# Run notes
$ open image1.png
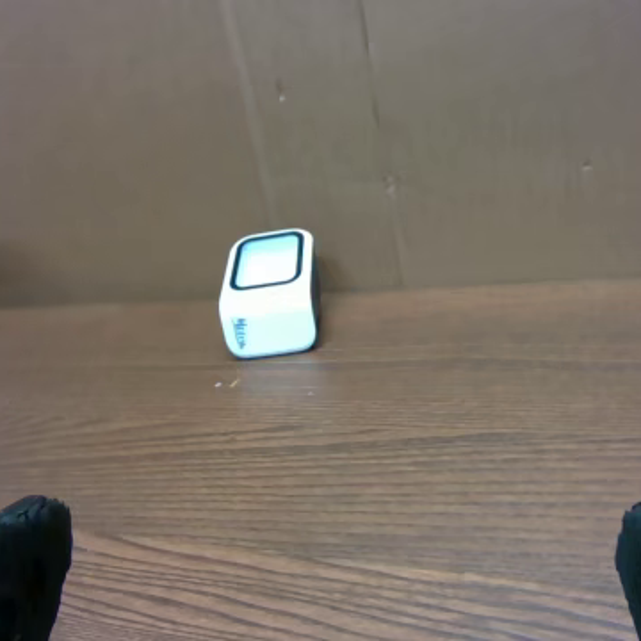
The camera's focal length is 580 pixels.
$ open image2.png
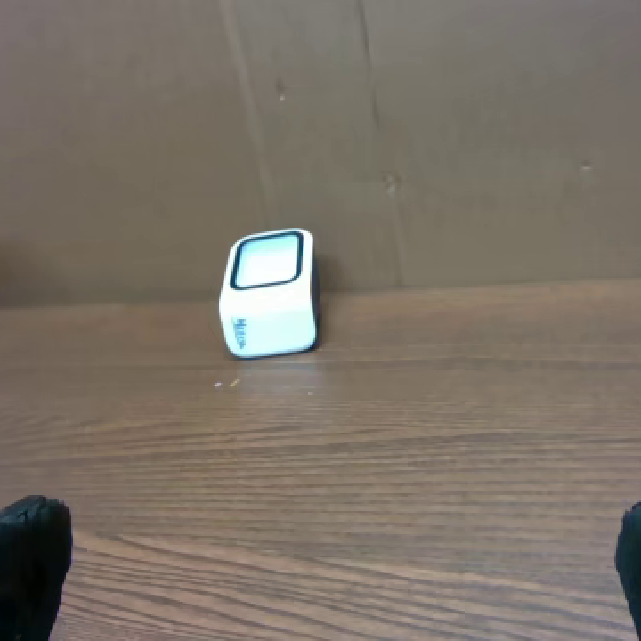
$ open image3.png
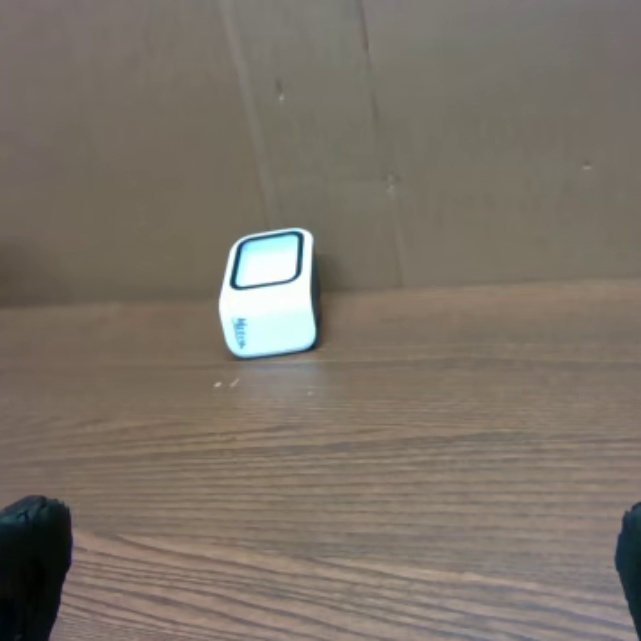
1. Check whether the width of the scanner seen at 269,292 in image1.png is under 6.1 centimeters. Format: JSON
{"value": false}
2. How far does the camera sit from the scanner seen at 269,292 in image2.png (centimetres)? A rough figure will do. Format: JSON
{"value_cm": 54}
